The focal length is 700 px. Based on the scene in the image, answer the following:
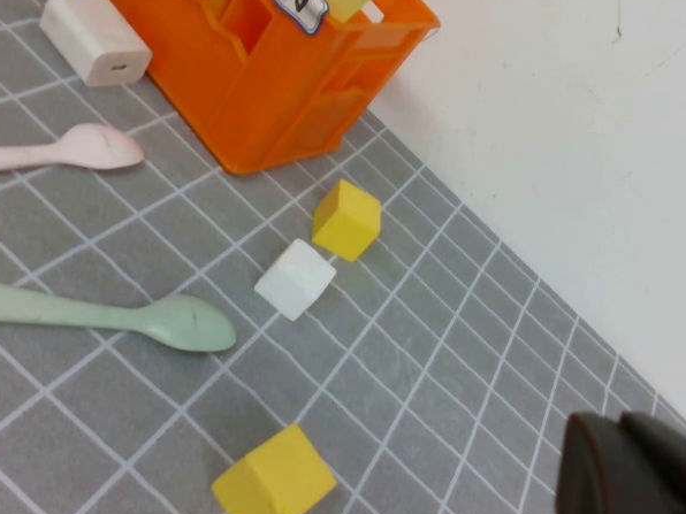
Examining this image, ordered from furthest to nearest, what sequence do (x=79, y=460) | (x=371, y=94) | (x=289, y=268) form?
(x=371, y=94) → (x=289, y=268) → (x=79, y=460)

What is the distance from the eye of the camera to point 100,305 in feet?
1.122

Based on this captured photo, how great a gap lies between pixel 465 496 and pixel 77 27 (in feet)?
1.219

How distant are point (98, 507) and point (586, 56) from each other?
1.598 ft

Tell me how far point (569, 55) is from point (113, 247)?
39.8cm

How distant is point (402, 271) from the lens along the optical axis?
0.526 metres

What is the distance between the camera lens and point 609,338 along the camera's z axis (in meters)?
0.648

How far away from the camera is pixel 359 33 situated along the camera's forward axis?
415 mm

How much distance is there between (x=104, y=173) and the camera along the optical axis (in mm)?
406

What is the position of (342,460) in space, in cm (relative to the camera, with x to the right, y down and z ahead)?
(0.0, 11.1, 37.9)

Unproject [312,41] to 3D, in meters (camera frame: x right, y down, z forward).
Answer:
(-0.018, -0.123, 0.406)

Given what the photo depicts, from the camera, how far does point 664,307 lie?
2.020 feet

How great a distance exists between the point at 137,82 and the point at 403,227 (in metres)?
0.228

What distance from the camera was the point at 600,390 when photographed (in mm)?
588

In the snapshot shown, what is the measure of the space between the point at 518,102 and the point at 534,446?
0.291 metres

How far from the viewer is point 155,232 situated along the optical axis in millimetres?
402

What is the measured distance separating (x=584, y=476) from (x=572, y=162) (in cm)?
53.9

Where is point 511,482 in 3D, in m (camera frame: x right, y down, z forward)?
(0.109, 0.146, 0.450)

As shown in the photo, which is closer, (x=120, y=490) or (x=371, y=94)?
(x=120, y=490)

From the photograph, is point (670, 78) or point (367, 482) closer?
point (367, 482)

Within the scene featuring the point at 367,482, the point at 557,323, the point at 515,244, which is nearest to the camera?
the point at 367,482

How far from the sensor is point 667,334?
2.045ft

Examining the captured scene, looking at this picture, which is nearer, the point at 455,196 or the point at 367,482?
the point at 367,482
